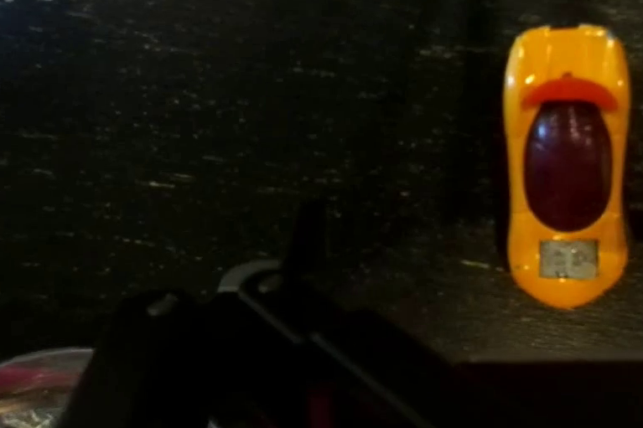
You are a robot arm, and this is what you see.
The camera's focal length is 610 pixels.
### Jaw opening for the orange-yellow toy car at pixel x=566, y=262? A rough figure will do. Say it as you would aloud.
three centimetres

### How much distance separates the camera from the orange-yellow toy car at pixel x=566, y=262? A rough figure will do. Say it as you would aloud.
fifteen centimetres

### What's the physical length of the orange-yellow toy car at pixel x=566, y=262? A rough figure will do. Say it as you would aloud.
seven centimetres

